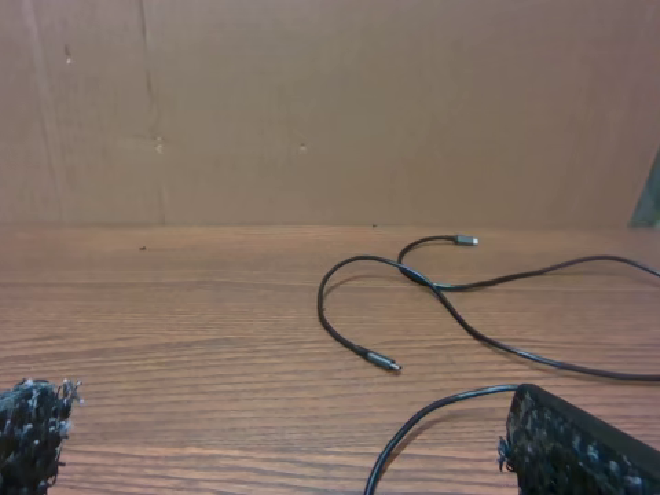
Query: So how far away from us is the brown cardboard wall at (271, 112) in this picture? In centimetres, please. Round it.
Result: Close to 57 centimetres.
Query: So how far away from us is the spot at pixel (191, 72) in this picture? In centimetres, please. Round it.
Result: Close to 54 centimetres.
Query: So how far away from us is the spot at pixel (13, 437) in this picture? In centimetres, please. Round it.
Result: Close to 7 centimetres.
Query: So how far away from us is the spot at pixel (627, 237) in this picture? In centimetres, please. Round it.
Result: Close to 64 centimetres.
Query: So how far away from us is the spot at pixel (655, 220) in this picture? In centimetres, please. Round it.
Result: Close to 67 centimetres.
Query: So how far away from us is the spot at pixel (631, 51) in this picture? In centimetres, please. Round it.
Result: Close to 56 centimetres.
